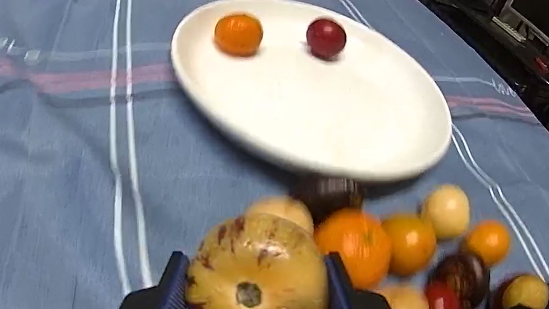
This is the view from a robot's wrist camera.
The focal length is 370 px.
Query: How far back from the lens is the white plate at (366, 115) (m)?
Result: Approximately 0.321 m.
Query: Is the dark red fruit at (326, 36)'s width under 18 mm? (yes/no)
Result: no
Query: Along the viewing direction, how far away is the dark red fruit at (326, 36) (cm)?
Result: 34.8 cm, roughly.
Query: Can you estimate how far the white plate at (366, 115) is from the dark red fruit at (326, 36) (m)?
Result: ~0.091 m
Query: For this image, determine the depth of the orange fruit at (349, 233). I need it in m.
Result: Close to 0.189 m.
